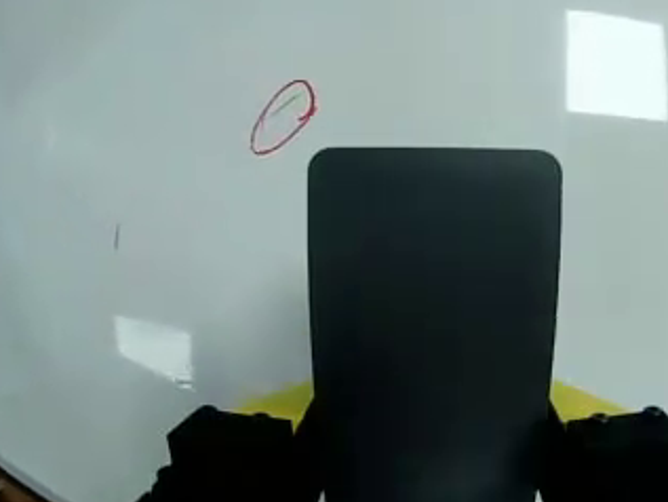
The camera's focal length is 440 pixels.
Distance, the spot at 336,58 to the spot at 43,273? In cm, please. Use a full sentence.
The distance of the spot at 336,58 from the spot at 43,273 is about 24.6 cm.
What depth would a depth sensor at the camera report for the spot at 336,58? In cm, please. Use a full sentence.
The camera is separated from the spot at 336,58 by 20.7 cm.
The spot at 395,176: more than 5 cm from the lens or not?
yep
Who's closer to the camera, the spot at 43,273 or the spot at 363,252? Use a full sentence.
Of the spot at 43,273 and the spot at 363,252, the camera is closer to the spot at 363,252.
